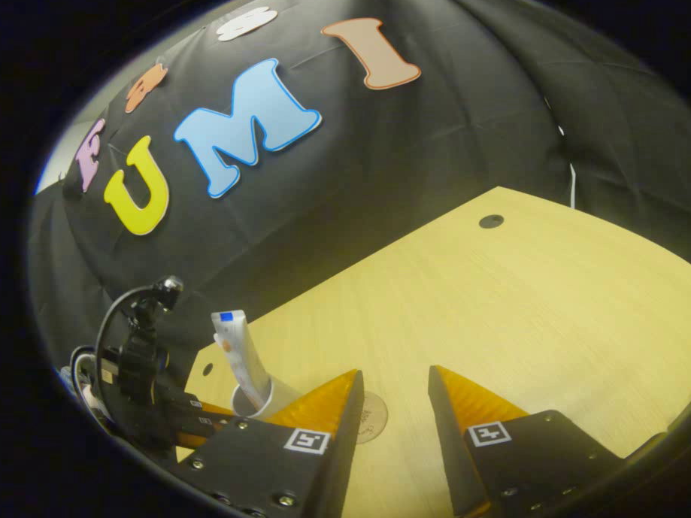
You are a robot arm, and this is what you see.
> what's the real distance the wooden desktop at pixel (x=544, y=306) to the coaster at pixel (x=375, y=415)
23.8cm
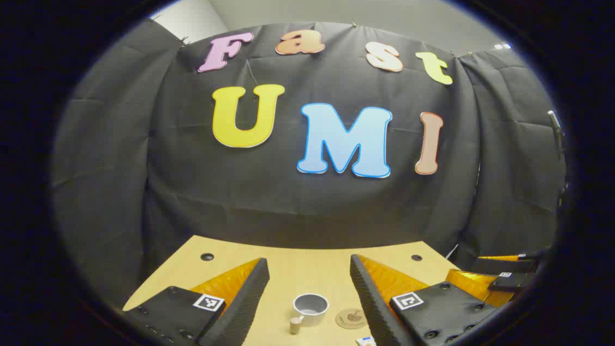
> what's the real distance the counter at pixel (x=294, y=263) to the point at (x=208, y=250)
35.5cm
